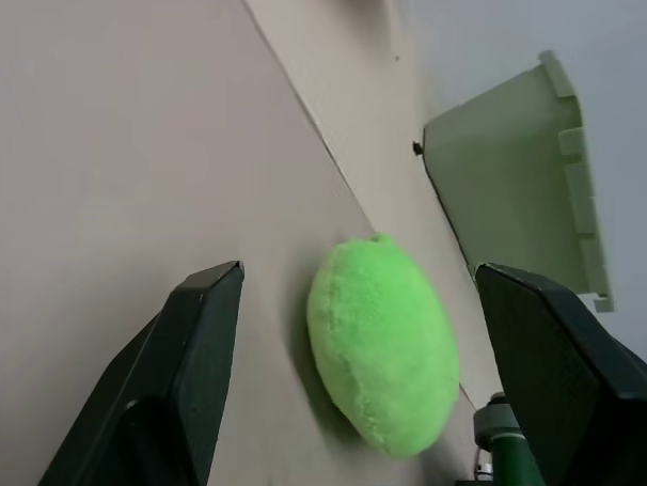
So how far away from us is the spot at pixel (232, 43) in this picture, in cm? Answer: 17.6
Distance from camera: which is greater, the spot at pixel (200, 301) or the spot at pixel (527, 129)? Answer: spot at pixel (527, 129)
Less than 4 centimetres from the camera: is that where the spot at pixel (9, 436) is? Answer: No.
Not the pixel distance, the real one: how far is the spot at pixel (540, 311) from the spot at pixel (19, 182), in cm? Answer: 10.7
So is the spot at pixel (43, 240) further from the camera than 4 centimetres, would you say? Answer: Yes.
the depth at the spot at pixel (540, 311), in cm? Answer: 7.4
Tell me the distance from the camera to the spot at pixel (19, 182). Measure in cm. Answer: 8.9
